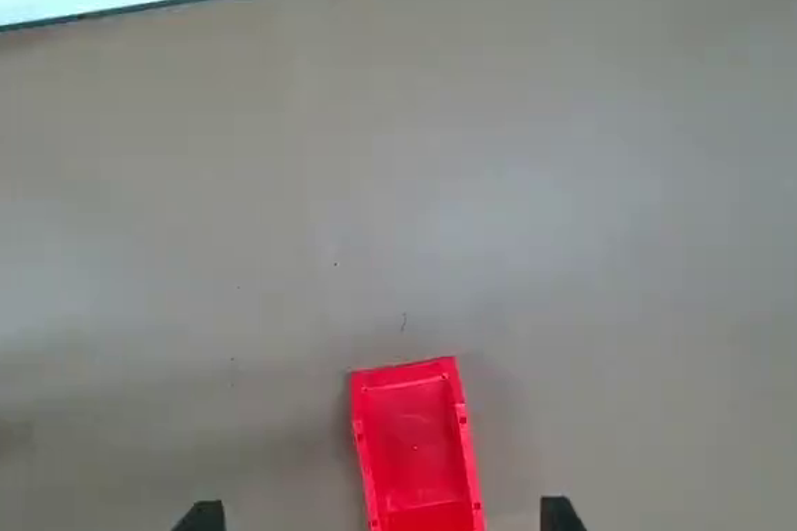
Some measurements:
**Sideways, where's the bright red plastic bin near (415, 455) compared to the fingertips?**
Right: 0.6 cm.

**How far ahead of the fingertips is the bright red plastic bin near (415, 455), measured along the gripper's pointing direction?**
42.0 cm.

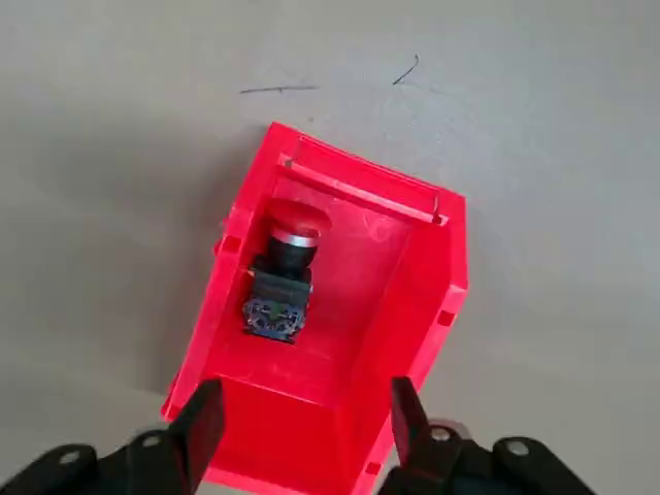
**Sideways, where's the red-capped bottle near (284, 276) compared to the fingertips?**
Left: 1.7 cm.

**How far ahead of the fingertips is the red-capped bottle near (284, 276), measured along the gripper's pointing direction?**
6.6 cm.

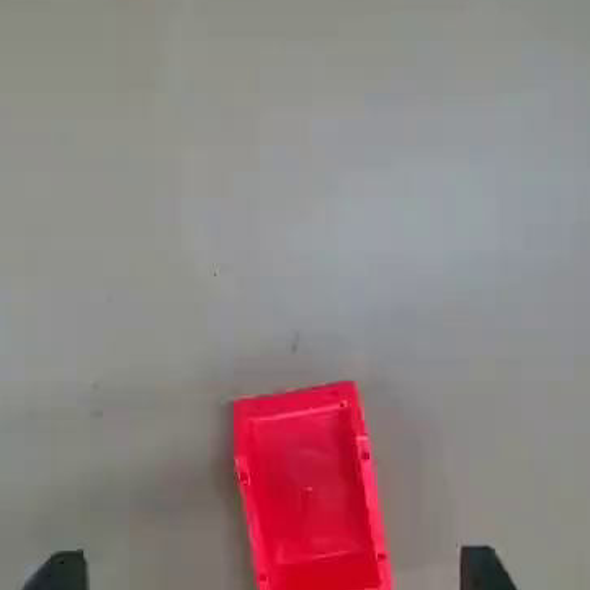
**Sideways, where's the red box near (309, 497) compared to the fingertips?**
Right: 0.3 cm.

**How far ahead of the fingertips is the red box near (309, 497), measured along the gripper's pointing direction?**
42.2 cm.

